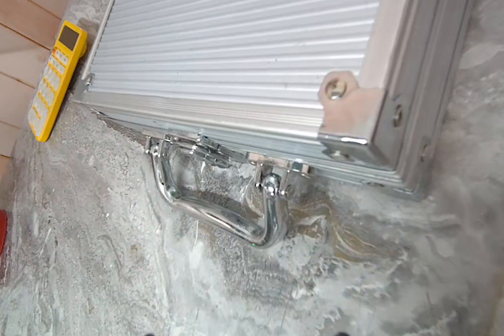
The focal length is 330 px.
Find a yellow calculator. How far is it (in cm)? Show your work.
Location: (72, 40)
Opposite edges: (33, 133), (78, 27)
Span in the image = √((78 − 33)² + (133 − 27)²) = 115 px
Real span ≈ 13.9 cm
Distance from the camera = focal length × real span ÷ span in the image = 330 × 13.9 ÷ 115 = 39.9 cm
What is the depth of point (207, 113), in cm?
13.3
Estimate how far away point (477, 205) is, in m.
0.12
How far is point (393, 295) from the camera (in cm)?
13.2
